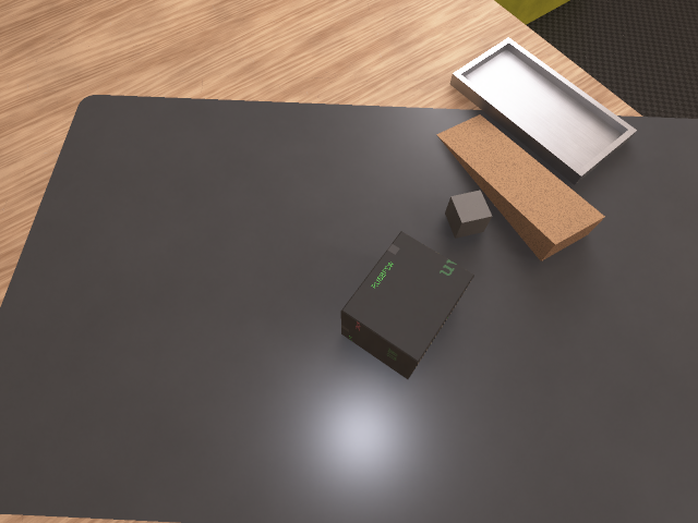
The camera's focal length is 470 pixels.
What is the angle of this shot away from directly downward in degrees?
26 deg

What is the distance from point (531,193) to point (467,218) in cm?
6.7 cm

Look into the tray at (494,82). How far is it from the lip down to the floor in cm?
0.8 cm

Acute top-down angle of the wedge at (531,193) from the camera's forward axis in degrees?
31 deg

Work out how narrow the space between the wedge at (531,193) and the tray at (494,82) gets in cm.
0.5 cm

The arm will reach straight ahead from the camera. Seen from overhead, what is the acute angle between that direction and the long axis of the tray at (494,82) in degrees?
41 deg

